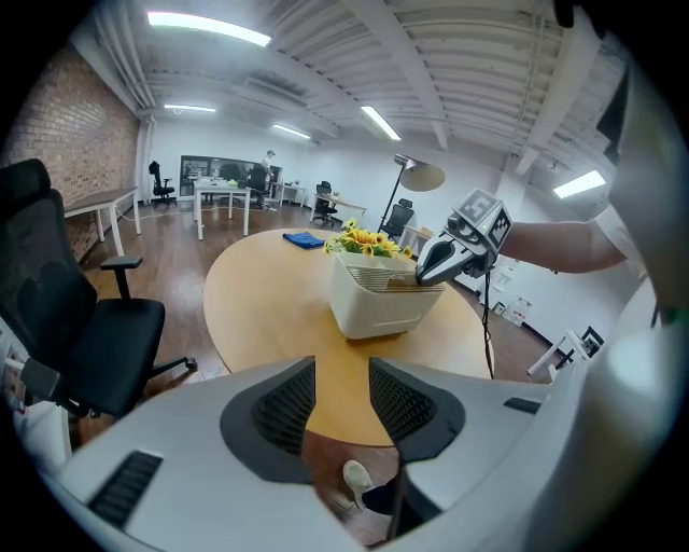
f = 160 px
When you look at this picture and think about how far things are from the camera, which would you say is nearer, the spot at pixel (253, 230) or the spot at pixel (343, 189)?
the spot at pixel (253, 230)
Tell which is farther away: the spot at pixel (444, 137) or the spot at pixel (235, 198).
the spot at pixel (235, 198)
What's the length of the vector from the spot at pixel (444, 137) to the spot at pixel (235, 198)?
about 5.57 meters
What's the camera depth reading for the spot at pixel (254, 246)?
about 0.52 meters
